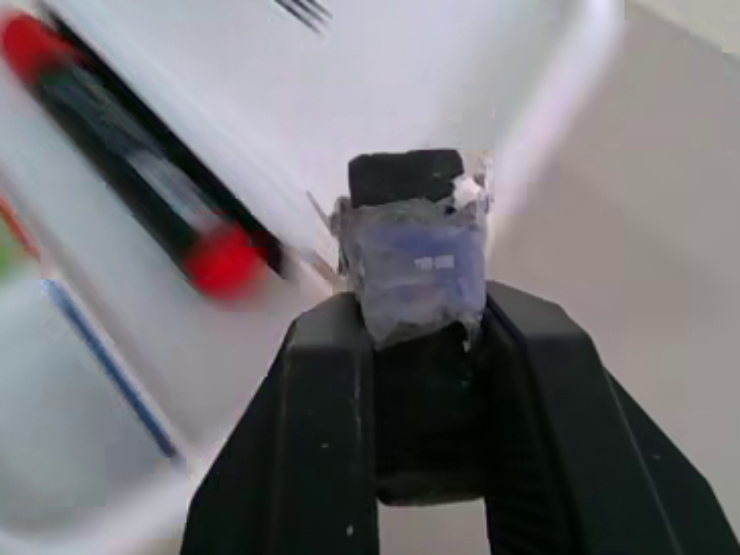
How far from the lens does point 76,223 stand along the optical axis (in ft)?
0.696

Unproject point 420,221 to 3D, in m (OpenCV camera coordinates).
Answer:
(0.005, -0.006, 0.087)

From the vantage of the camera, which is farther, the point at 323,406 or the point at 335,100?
the point at 335,100

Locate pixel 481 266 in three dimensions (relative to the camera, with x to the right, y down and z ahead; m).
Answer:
(0.012, -0.001, 0.085)

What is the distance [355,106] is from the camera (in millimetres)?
194

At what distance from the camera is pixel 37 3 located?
0.262m

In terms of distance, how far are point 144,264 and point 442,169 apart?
0.433 ft

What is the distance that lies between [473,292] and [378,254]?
0.035 feet

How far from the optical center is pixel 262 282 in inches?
8.04

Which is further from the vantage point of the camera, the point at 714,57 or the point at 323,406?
the point at 714,57

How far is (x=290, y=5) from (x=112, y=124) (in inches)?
2.31

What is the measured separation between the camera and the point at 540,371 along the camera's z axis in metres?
0.071

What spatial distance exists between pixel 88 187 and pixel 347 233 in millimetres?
153

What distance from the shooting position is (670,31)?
0.300 m

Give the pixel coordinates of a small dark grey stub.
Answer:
(416, 262)

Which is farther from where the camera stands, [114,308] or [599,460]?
[114,308]

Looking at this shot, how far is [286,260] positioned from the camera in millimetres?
198

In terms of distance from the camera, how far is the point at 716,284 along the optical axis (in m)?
0.220
